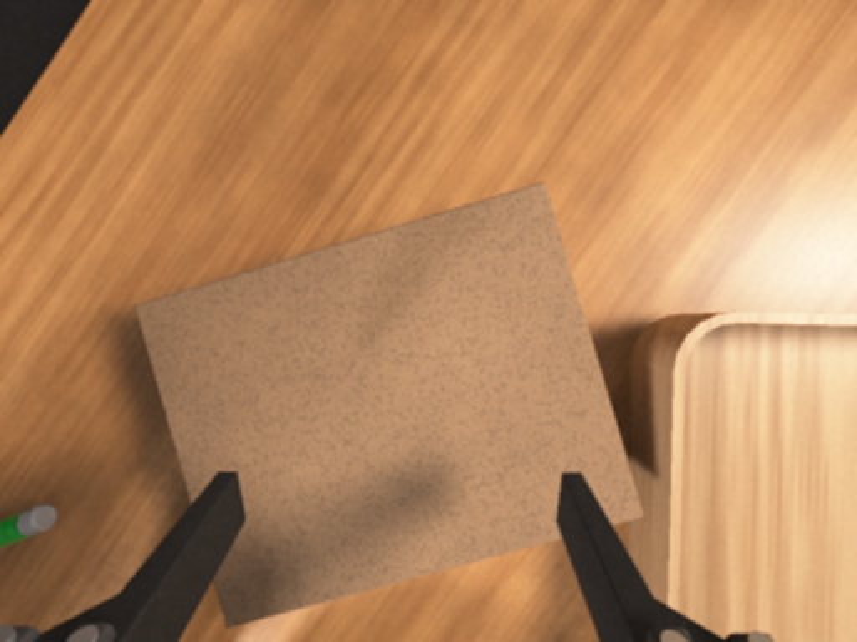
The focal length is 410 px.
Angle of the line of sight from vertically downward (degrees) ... 2°
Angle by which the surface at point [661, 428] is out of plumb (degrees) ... 0°
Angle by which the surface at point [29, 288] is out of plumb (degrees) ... 90°
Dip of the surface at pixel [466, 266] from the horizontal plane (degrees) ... 0°
